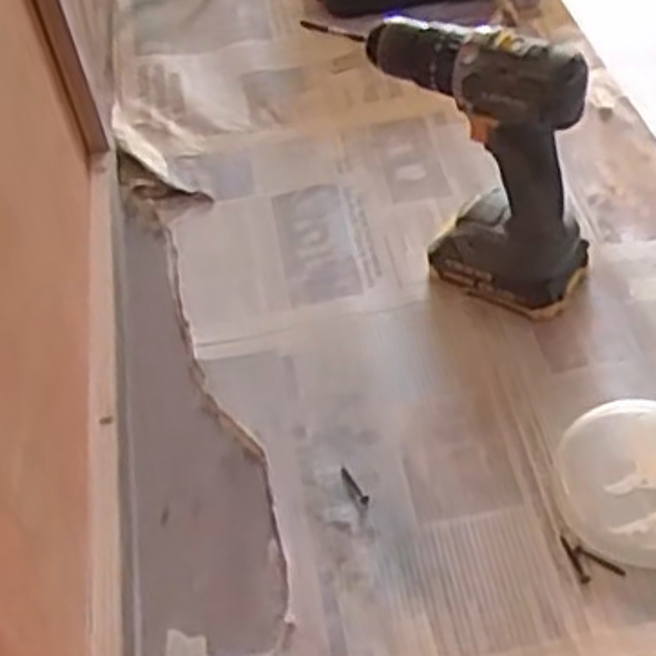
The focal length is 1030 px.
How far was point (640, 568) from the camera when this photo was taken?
2.126 ft

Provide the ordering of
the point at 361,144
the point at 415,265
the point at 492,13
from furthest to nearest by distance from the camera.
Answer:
the point at 492,13
the point at 361,144
the point at 415,265

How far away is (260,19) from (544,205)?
0.508 meters

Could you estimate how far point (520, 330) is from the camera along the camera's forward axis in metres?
0.789

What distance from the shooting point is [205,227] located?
907 mm

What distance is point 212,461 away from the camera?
2.445 feet

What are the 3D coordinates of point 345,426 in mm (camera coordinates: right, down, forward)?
(12, 70, 747)

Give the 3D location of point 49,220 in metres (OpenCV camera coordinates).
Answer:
(-0.198, -0.077, 0.737)

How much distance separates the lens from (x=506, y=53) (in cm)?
67.0

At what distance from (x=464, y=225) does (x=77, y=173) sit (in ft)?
1.041

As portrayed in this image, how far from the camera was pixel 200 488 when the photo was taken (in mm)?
729

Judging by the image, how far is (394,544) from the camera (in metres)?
0.684

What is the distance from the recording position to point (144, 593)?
0.669 meters

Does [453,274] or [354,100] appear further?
[354,100]

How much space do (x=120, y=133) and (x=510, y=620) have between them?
1.952 feet

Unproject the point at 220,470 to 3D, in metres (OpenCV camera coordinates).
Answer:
(-0.076, 0.100, 0.742)

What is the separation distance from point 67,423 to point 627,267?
44.3 centimetres

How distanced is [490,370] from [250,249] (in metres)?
0.238

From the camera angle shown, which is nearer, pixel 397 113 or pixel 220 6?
pixel 397 113

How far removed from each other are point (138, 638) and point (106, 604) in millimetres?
31

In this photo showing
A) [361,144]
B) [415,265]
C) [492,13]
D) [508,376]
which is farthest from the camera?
[492,13]

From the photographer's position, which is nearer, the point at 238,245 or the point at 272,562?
the point at 272,562

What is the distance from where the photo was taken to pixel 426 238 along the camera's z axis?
87.1cm
